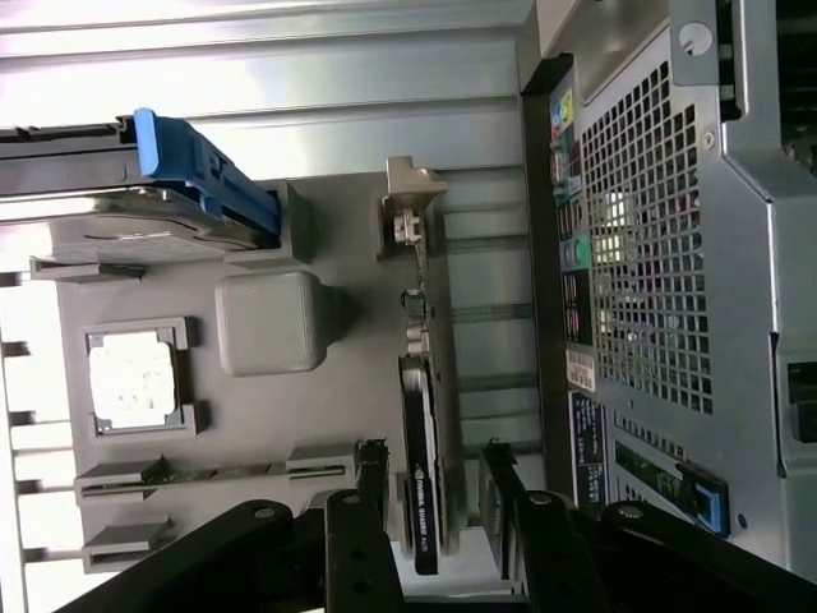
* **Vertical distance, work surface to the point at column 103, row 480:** 2.4 centimetres
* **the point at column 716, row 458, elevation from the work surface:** 13.4 centimetres
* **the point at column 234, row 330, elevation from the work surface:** 14.0 centimetres
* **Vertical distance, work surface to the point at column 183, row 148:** 15.2 centimetres
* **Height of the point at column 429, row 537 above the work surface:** 6.7 centimetres
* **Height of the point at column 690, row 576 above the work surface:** 19.8 centimetres
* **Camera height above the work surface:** 28.0 centimetres
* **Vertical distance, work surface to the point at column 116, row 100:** 0.0 centimetres
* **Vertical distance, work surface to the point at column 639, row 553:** 18.8 centimetres
